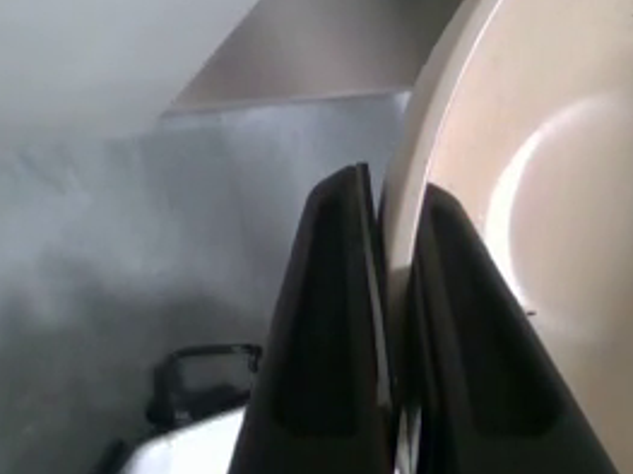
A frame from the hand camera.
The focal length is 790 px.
<question>Please tell me the depth of point (181, 227) as seen from the camera. Measure in metres. Tell me briefly.</question>
<answer>0.87 m or so.</answer>
<question>What depth does the camera see point (25, 388) at? Measure in metres. Tell me briefly.</question>
<answer>About 0.77 m.</answer>
<question>Which of these two is further from the camera: point (49, 138), point (256, 56)? Tell me briefly.</question>
<answer>The farther one is point (256, 56).</answer>
<question>Which sits further from the lens, point (8, 34) or point (626, 306)? Tell me briefly.</question>
<answer>Point (8, 34) is the more distant one.</answer>
<question>What's the range from the camera to point (624, 73)? Measure in metres. Tell me briefly.</question>
<answer>I'd say 0.16 m.</answer>
<question>Based on this photo, what's the distance between point (626, 306) and point (256, 56)? Measure in metres. Tell me briefly.</question>
<answer>Somewhere around 0.67 m.</answer>
<question>Measure point (8, 34) to point (181, 227), straight line. Measure in metres. Tell me briefly.</question>
<answer>I'd say 0.42 m.</answer>
<question>If you stretched a string from point (49, 138) straight to point (25, 388), how long would it be? Measure in metres. Tell me briefly.</question>
<answer>~0.26 m</answer>
